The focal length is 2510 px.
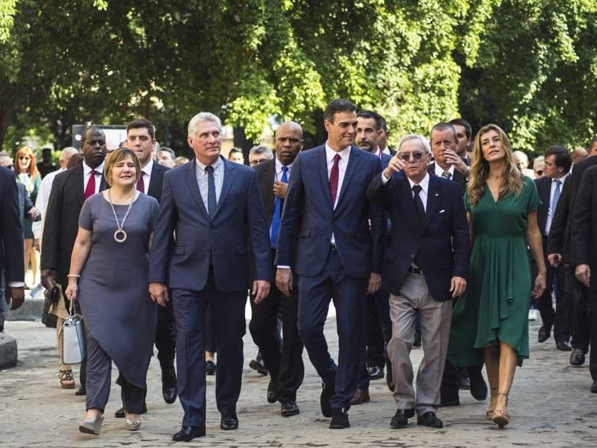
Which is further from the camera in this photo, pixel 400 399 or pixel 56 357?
pixel 56 357

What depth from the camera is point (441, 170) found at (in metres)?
20.1

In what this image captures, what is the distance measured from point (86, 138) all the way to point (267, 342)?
2604mm

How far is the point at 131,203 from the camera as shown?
17194 millimetres

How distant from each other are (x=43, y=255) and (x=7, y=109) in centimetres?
5058

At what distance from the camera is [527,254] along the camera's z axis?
1728 centimetres

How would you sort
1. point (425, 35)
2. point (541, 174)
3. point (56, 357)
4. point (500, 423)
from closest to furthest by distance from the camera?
point (500, 423) → point (56, 357) → point (541, 174) → point (425, 35)

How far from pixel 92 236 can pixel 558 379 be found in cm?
564

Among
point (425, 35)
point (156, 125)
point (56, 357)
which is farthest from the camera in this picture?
point (156, 125)

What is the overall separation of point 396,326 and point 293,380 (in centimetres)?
139

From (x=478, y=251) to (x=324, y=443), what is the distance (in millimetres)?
2606

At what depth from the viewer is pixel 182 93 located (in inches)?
2314

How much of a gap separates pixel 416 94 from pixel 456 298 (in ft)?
150

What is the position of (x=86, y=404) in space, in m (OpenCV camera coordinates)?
(-1.39, 1.18, 16.45)

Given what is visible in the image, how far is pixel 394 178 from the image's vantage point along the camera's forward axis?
1694 centimetres

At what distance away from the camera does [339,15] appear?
2310 inches

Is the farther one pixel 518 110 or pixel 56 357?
pixel 518 110

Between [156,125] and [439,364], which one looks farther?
[156,125]

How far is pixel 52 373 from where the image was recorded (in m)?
22.9

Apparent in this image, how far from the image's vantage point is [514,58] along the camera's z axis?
70.5 metres

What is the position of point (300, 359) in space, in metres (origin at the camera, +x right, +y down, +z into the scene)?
(0.02, 0.97, 18.09)

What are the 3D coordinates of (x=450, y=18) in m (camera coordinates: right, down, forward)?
(3.73, -5.03, 61.42)

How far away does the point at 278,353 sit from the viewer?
62.3 feet
